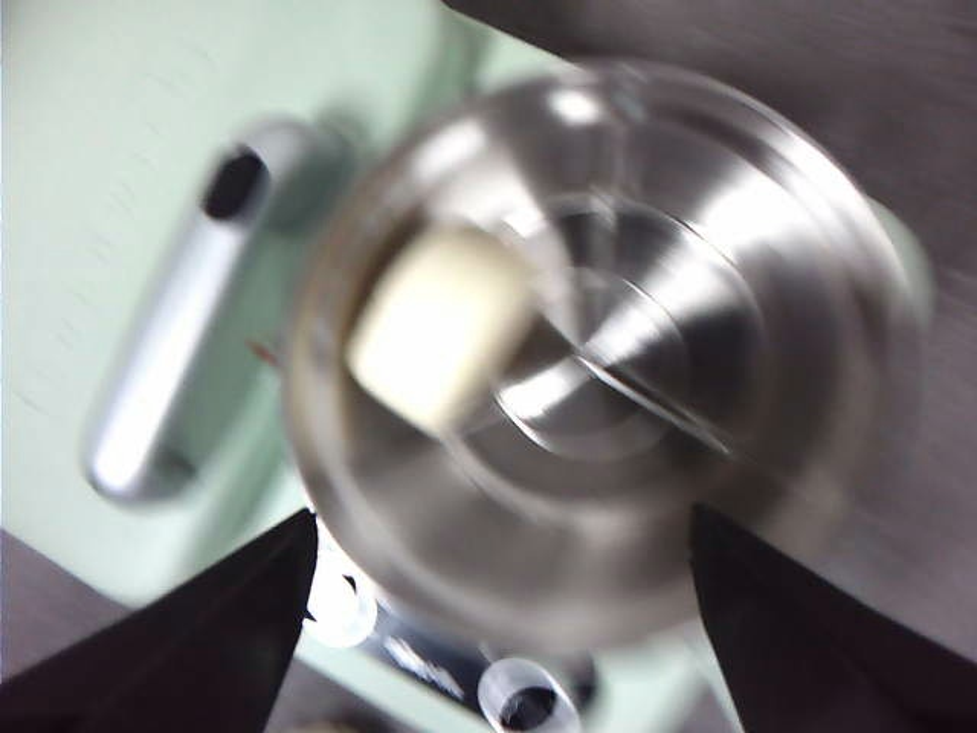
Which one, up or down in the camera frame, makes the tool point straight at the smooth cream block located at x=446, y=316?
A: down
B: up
B

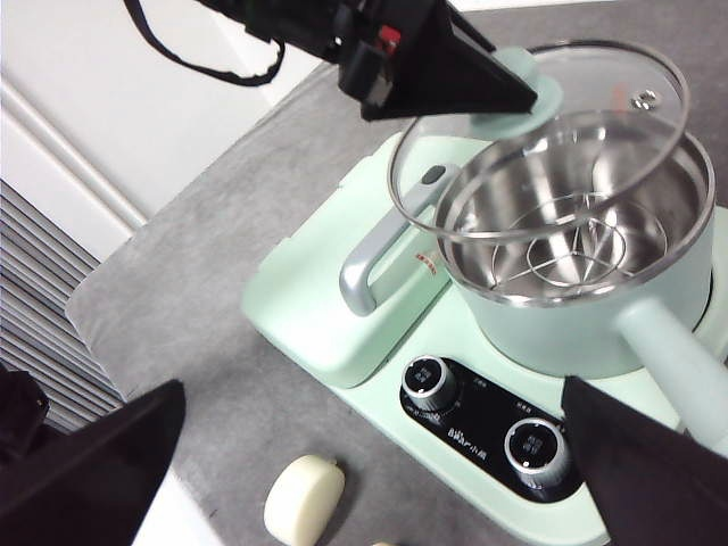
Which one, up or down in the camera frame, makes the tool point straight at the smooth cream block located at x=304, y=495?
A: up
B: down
B

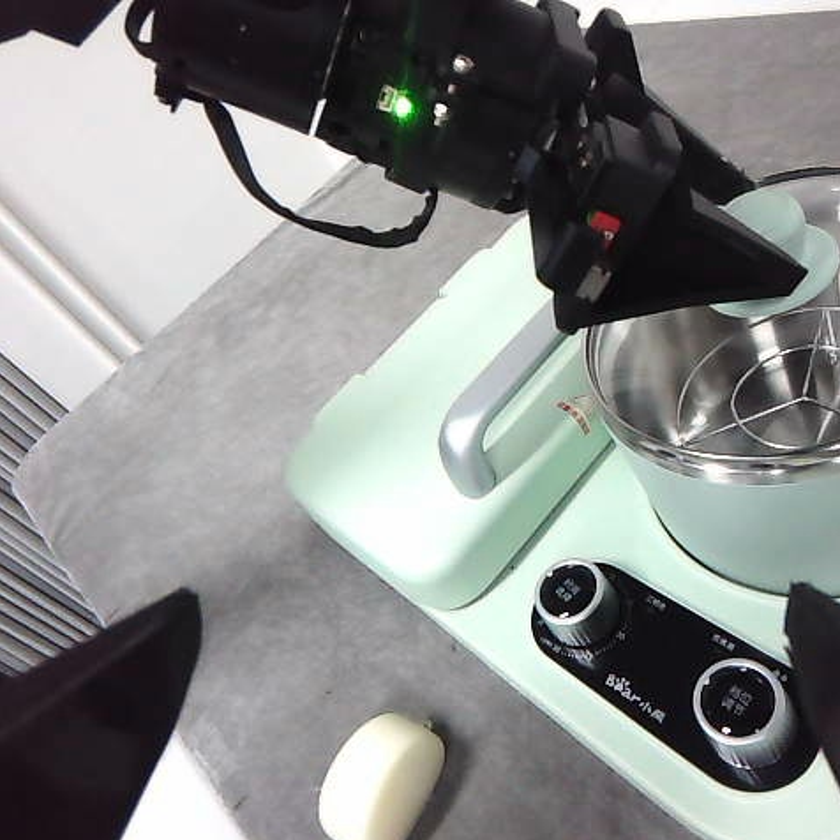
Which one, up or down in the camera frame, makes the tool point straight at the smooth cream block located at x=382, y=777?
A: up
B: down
B

